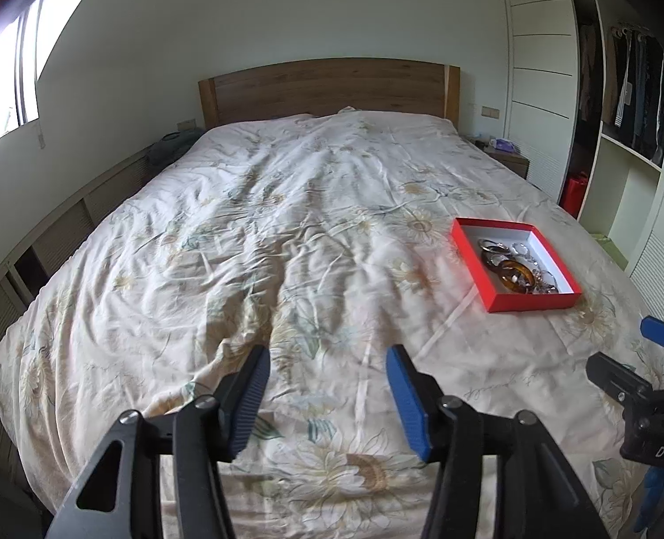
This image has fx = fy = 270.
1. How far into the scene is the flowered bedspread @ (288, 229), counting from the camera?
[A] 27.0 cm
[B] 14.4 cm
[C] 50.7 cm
C
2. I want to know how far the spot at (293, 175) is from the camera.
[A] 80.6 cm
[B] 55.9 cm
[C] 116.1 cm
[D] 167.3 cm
A
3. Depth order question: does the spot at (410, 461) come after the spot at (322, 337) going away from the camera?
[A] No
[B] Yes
A
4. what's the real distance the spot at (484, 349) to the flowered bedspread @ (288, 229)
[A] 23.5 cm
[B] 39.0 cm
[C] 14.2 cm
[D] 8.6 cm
B
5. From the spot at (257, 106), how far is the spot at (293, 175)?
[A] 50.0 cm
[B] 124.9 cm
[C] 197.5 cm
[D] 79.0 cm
B
